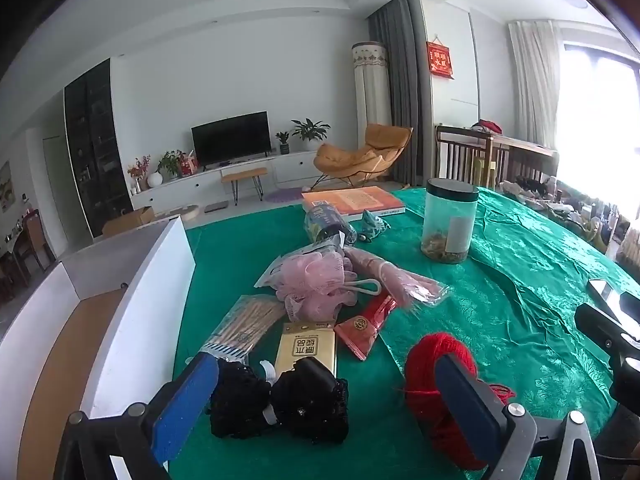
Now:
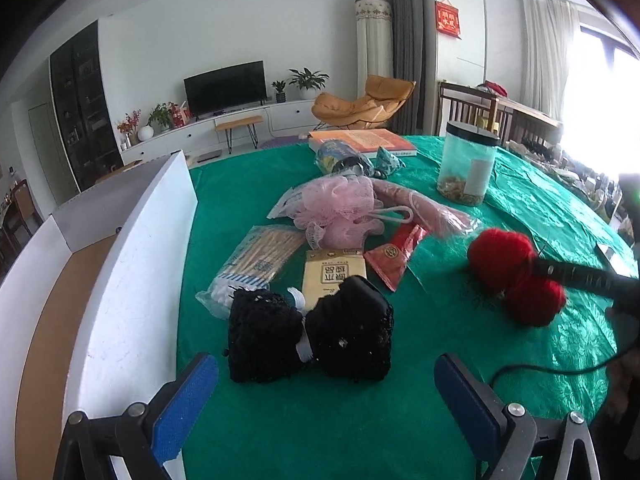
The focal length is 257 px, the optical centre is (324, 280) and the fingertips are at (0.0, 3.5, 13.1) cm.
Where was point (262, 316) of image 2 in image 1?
[234, 386]
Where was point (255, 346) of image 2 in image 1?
[229, 410]
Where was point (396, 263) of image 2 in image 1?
[365, 334]
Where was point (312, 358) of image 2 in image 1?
[277, 422]
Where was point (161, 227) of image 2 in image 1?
[161, 290]
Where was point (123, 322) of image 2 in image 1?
[123, 383]
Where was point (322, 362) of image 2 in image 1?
[286, 425]
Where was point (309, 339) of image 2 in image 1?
[273, 407]
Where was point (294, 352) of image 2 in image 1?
[262, 416]
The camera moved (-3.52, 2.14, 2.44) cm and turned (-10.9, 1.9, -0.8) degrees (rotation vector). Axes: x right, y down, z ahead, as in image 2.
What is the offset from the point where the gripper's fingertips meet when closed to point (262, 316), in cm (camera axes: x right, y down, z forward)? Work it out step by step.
Match in image 1: (234, 386)
Lens distortion: too large to triangulate
Estimated depth ≈ 15.9 cm
Right of the camera ≈ -4.0 cm
Down from the camera ≈ 2.3 cm
Offset = (right, down, depth) - fingertips = (-4.0, 2.3, 15.9) - (0.0, 3.5, 13.1) = (-4.0, -1.2, 2.8) cm
Between the fingers? no
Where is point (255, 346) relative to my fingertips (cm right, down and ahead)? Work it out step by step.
Match in image 1: (229, 410)
Lens distortion: too large to triangulate
Estimated depth ≈ 15.6 cm
Right of the camera ≈ -4.4 cm
Down from the camera ≈ 4.2 cm
Offset = (right, down, depth) - fingertips = (-4.4, 4.2, 15.6) - (0.0, 3.5, 13.1) = (-4.4, 0.7, 2.5) cm
Between the fingers? no
